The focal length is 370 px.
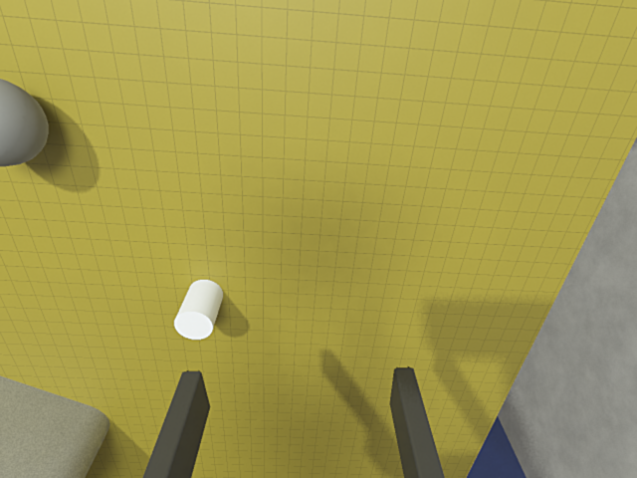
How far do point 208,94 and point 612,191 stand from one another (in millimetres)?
622

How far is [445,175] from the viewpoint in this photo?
0.597ft

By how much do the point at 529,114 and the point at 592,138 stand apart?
1.38 inches

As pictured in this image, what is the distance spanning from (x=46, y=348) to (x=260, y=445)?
0.167 meters

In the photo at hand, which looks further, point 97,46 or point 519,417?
point 519,417

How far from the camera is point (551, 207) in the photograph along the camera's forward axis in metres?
0.192

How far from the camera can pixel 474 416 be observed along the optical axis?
0.915 feet

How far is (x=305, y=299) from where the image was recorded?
0.220 meters

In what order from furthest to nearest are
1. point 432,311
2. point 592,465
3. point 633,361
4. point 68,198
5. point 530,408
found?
1. point 530,408
2. point 592,465
3. point 633,361
4. point 432,311
5. point 68,198

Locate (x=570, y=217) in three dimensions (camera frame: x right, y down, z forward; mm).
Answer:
(131, -11, 195)

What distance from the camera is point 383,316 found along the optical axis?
0.227 metres

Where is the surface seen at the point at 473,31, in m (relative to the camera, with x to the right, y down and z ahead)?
(0.062, -0.084, 0.151)

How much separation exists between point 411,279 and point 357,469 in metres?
0.198

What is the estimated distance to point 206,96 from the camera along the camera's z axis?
0.162 meters

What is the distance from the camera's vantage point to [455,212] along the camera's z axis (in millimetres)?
192

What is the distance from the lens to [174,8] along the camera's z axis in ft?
0.477

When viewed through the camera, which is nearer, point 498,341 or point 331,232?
point 331,232

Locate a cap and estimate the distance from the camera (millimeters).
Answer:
[199, 310], 190 millimeters
